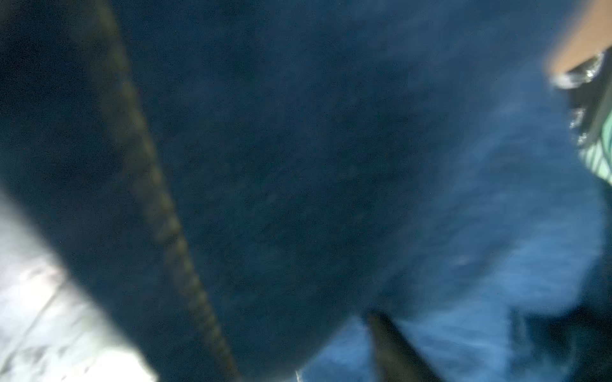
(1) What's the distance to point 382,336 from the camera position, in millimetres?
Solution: 78 mm
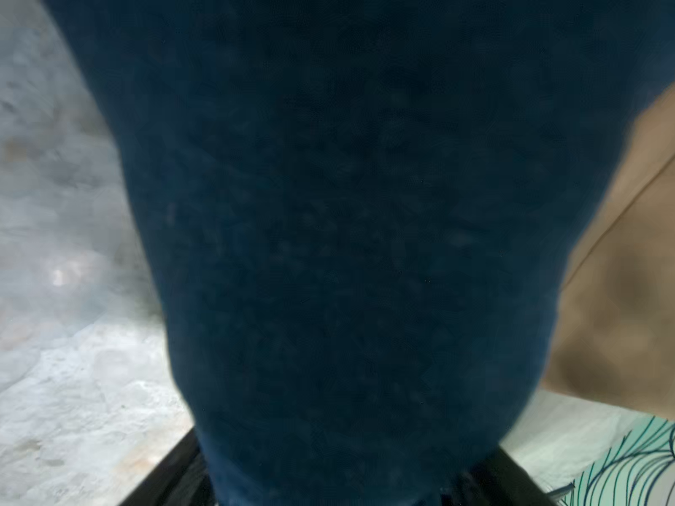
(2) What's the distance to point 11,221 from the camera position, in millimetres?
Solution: 68 mm
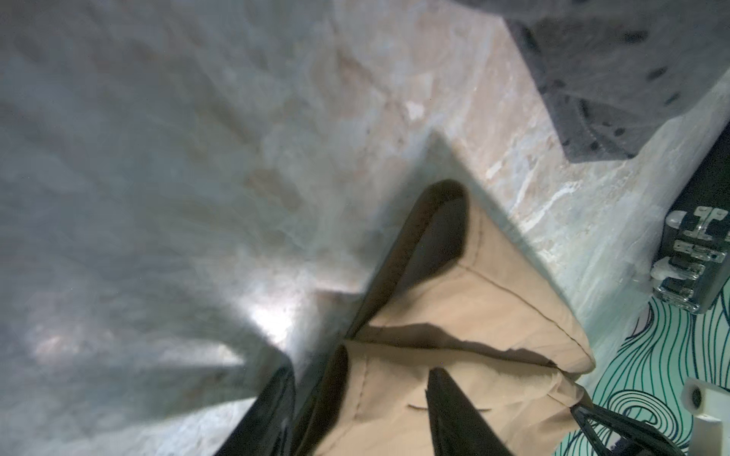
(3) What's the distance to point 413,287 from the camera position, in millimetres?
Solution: 88 mm
